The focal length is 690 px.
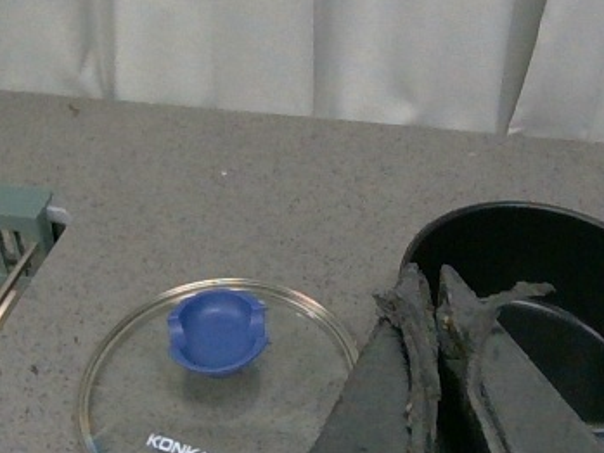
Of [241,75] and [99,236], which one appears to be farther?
[241,75]

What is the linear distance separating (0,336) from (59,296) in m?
0.046

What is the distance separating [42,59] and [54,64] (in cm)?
1.2

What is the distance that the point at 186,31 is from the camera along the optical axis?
66.4cm

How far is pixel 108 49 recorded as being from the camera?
701mm

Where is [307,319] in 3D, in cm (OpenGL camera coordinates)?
(0.4, -6.3, -48.8)

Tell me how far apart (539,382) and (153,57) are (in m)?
0.665

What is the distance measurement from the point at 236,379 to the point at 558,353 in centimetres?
21.2

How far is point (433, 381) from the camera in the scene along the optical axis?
0.081 metres

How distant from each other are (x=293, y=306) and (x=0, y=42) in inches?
16.86

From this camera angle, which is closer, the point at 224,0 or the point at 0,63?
the point at 224,0

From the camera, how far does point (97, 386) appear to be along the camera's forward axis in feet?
1.457

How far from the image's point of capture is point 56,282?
518 mm

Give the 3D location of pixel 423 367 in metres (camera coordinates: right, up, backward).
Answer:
(0.014, -0.016, -0.078)

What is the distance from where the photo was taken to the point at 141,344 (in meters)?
0.470

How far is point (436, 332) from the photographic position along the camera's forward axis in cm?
8.6

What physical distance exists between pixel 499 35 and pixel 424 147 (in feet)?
0.417

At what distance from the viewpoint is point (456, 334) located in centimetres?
8.3

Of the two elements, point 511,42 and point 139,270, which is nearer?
point 139,270

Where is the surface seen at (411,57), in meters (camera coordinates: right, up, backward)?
(0.106, 0.163, -0.653)

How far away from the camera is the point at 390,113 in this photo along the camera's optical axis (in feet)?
2.277

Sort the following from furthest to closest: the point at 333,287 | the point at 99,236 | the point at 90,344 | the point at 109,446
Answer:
the point at 99,236
the point at 333,287
the point at 90,344
the point at 109,446

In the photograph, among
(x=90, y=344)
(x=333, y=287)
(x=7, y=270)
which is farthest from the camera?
(x=7, y=270)
